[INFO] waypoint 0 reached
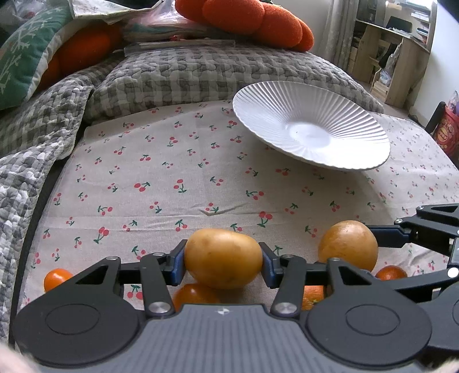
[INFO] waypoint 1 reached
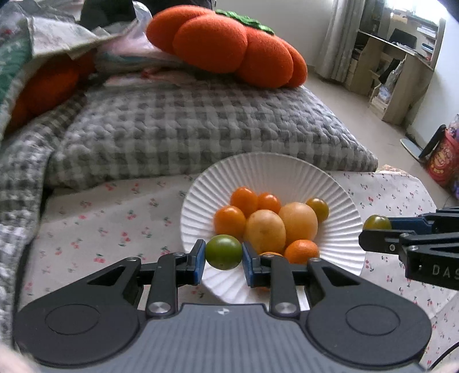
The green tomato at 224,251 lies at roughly 14.5 centimeters from the camera.
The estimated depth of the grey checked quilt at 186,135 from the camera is 28.9 centimeters.
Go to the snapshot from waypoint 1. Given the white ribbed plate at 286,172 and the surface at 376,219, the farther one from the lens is the white ribbed plate at 286,172.
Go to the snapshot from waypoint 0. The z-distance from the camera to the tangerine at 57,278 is 11.6 centimeters.
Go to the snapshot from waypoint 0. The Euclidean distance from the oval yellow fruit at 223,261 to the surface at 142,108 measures 29.6 centimeters.
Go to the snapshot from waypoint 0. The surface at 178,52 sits 33.2 centimeters from the camera.
